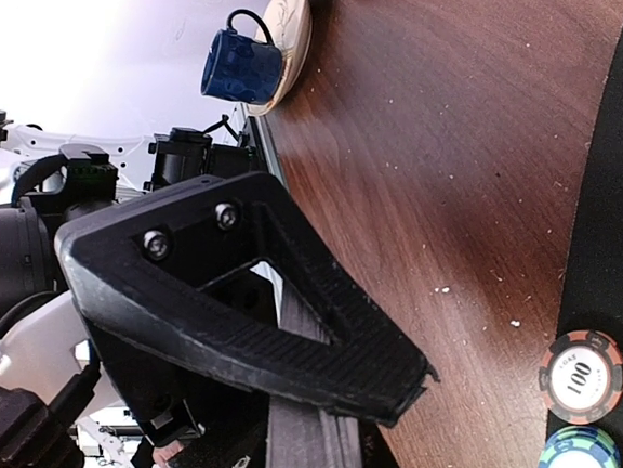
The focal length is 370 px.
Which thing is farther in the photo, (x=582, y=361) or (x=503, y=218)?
(x=503, y=218)

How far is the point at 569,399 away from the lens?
115 millimetres

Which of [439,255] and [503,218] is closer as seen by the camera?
[503,218]

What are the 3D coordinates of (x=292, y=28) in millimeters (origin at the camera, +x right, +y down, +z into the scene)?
(-23, -244, 391)

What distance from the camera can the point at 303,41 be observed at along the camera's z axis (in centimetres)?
37.5

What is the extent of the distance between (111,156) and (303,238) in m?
0.384

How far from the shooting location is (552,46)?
139 mm

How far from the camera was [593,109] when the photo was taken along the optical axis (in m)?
0.123

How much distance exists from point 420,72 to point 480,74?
0.055m

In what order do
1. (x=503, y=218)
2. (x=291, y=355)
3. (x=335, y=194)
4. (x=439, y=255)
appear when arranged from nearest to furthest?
1. (x=291, y=355)
2. (x=503, y=218)
3. (x=439, y=255)
4. (x=335, y=194)

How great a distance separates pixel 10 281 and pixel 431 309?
223 millimetres

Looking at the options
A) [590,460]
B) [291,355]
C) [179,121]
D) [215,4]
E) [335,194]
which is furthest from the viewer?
[179,121]

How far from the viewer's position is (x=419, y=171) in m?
0.228

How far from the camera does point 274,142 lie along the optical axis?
46.2 cm

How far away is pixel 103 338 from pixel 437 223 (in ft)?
0.607

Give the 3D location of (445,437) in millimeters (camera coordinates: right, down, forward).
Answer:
(79, 121, 186)

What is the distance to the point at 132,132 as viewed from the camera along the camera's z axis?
0.612 m

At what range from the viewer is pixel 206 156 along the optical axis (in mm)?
454

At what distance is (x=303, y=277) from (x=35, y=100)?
2.277 ft

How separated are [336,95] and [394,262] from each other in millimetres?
174

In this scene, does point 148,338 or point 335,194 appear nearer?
point 148,338

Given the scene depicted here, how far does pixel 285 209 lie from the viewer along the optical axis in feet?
0.315

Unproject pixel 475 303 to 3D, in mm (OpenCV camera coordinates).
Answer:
(88, 38, 181)
